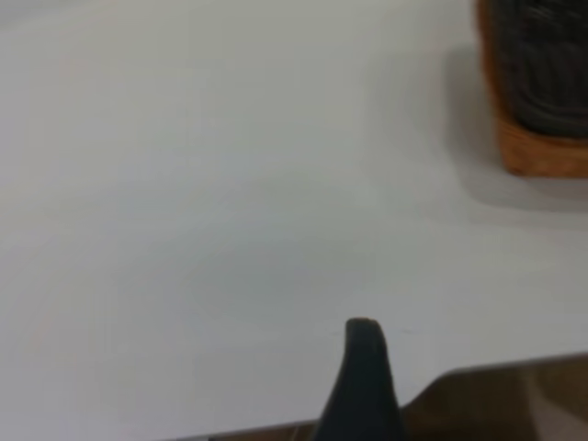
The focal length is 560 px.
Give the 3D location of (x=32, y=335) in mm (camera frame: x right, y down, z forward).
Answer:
(-225, 92, 479)

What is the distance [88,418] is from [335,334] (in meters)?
0.209

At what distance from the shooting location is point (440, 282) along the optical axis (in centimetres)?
50.5

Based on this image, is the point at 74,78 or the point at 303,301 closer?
the point at 303,301

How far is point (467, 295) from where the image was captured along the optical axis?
50.0 cm

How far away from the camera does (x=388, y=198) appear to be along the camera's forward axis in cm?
54.2

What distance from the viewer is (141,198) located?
21.17 inches

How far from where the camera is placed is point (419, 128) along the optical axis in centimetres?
57.9

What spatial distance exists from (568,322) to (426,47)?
0.326 metres

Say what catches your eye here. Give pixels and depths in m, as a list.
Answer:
- baskets [537,147]: 0.477 m

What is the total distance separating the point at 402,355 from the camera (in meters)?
0.476

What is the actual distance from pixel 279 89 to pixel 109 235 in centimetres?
23.1

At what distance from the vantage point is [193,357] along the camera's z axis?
18.59 inches

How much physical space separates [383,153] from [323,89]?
100 millimetres

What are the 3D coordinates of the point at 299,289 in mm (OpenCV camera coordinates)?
(-1, 56, 500)

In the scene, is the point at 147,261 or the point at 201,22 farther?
the point at 201,22

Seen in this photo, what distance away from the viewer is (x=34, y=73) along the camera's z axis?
0.603 m
